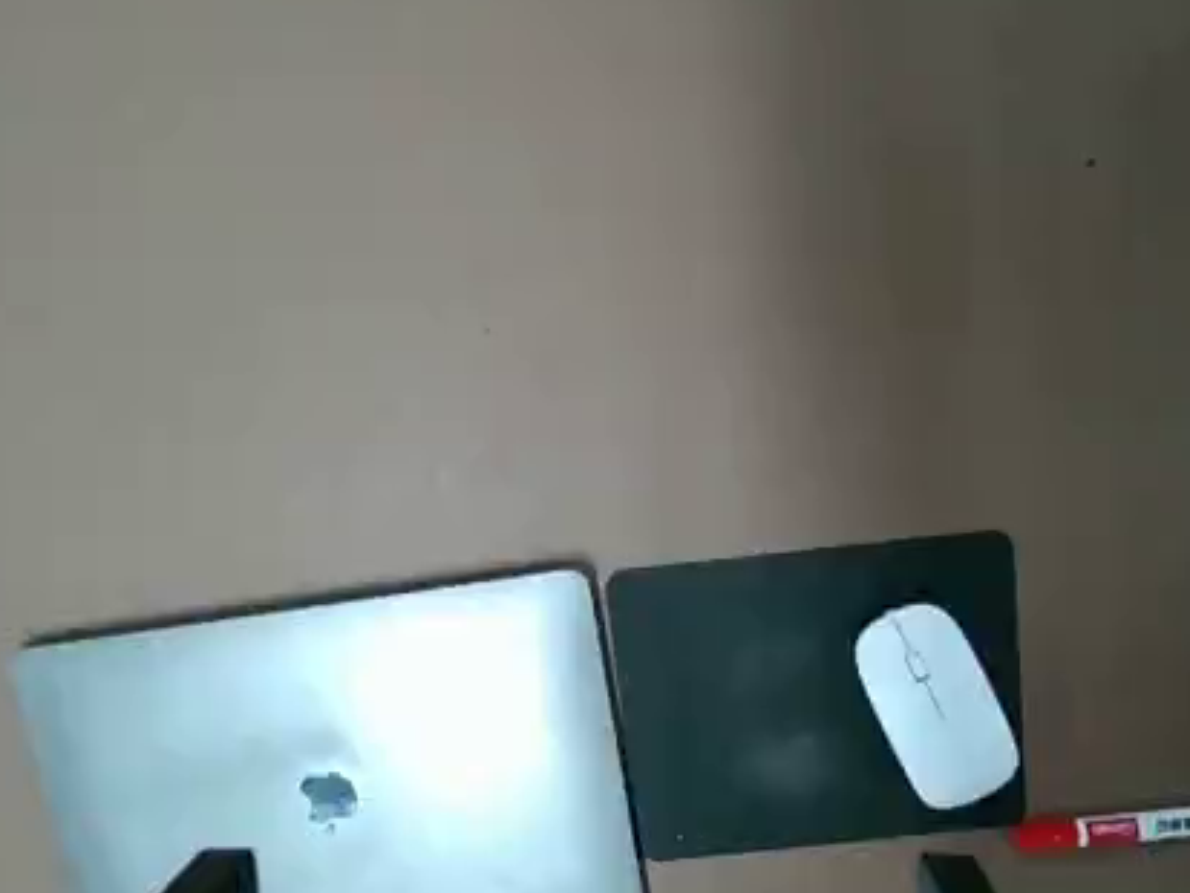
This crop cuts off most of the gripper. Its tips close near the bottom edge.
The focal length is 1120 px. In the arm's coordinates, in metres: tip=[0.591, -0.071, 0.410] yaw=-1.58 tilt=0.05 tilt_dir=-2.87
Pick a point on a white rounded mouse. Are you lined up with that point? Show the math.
White rounded mouse: pixel (943, 718)
Going straight down, the gripper lands at: (641, 463)
Error right in the picture ≈ 0.151 m
Error up in the picture ≈ -0.127 m
Picture right, in the arm's axes = (cos(yaw), sin(yaw)) = (cos(-1.58), sin(-1.58)) = (-0.009, -1.000)
Picture up, in the arm's axes = (-sin(yaw), cos(yaw)) = (1.000, -0.009)
Move = error right × picture right + error up × picture up = 0.151 × (-0.009, -1.000) + (-0.127) × (1.000, -0.009) = (-0.128, -0.150) m
Goal = tip + move = (0.591, -0.071) + (-0.128, -0.150) = (0.463, -0.221) m
Distance to move = √((-0.128)² + (-0.150)²) = 0.197 m
Lined up (within 0.02 m)? 0.197 ≥ 0.02, so no
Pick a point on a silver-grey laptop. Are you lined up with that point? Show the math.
Silver-grey laptop: pixel (410, 750)
Going straight down, the gripper lands at: (641, 463)
Error right in the picture ≈ -0.121 m
Error up in the picture ≈ -0.148 m
Picture right, in the arm's axes = (cos(yaw), sin(yaw)) = (cos(-1.58), sin(-1.58)) = (-0.009, -1.000)
Picture up, in the arm's axes = (-sin(yaw), cos(yaw)) = (1.000, -0.009)
Move = error right × picture right + error up × picture up = -0.121 × (-0.009, -1.000) + (-0.148) × (1.000, -0.009) = (-0.147, 0.122) m
Goal = tip + move = (0.591, -0.071) + (-0.147, 0.122) = (0.444, 0.051) m
Distance to move = √((-0.147)² + 0.122²) = 0.191 m
Lined up (within 0.02 m)? 0.191 ≥ 0.02, so no
